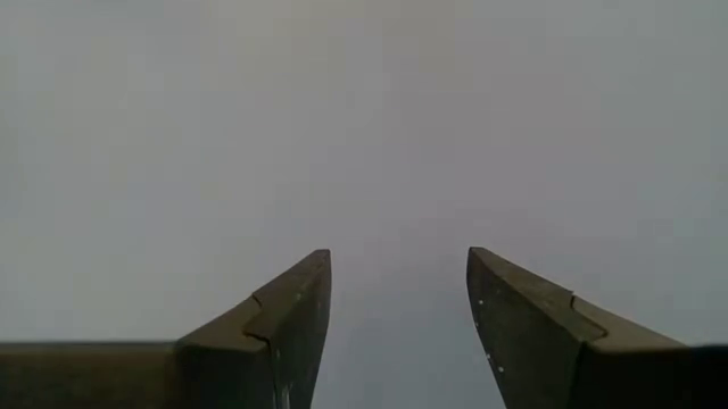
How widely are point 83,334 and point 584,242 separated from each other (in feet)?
0.649

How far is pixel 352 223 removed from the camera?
14.3 cm

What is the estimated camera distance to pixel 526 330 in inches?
3.02

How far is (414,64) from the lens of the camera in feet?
0.536

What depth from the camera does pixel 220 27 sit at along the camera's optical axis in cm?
19.9

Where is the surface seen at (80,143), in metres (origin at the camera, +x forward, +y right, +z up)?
(0.194, -0.150, 0.032)

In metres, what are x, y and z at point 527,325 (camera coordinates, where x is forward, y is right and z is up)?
(0.076, 0.034, -0.025)

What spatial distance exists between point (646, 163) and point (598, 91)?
33 mm

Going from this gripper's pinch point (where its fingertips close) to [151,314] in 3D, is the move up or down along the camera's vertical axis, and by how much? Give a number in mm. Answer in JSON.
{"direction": "down", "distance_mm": 26}

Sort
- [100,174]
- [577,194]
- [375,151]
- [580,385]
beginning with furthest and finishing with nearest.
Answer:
[100,174], [375,151], [577,194], [580,385]

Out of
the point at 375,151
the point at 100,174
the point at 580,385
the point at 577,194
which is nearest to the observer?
the point at 580,385

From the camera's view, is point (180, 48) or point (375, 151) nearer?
point (375, 151)

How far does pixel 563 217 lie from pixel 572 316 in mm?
71

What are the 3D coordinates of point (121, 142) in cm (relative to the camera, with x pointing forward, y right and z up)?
(18.7, -12.4, 3.1)

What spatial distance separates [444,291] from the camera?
128mm

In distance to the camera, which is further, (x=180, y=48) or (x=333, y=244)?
(x=180, y=48)

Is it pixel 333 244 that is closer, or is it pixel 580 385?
pixel 580 385

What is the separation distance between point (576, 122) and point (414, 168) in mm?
63

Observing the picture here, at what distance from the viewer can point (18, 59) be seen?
0.228 meters

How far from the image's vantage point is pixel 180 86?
0.190 metres

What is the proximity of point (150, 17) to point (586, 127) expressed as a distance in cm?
23.7

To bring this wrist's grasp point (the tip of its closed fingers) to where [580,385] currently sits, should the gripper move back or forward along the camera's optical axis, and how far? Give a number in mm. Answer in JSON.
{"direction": "back", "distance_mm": 49}

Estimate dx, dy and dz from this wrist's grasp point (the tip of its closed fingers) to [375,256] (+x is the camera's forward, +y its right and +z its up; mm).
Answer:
(28, -6, -1)

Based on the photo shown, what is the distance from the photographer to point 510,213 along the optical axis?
0.131m

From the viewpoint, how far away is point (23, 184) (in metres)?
0.190

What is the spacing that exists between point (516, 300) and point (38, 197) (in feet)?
0.737

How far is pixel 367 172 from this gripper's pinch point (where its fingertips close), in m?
0.052
